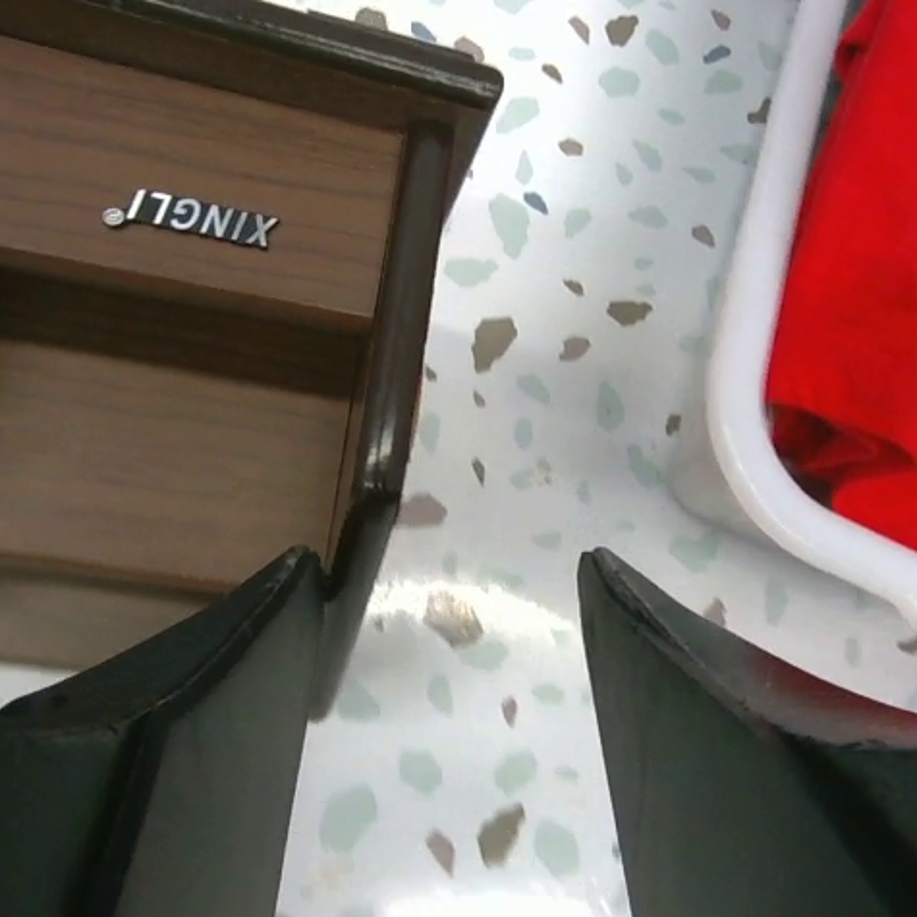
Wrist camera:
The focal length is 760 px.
With the gripper as reference, the white basket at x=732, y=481 sits to the right.
With the gripper as reference, the dark brown wooden organizer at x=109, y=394 sits to the left.
With the gripper as reference, the red cloth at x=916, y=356 sits to the right.
